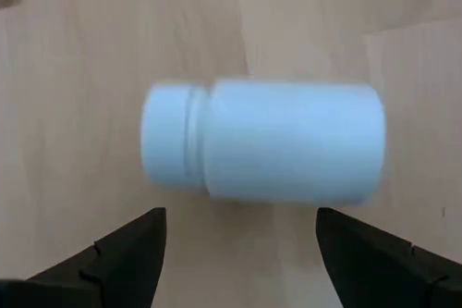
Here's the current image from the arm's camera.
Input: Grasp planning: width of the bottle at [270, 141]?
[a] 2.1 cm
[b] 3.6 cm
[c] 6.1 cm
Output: b
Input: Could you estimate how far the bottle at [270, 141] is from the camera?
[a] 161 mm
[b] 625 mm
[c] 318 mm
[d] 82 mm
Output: d
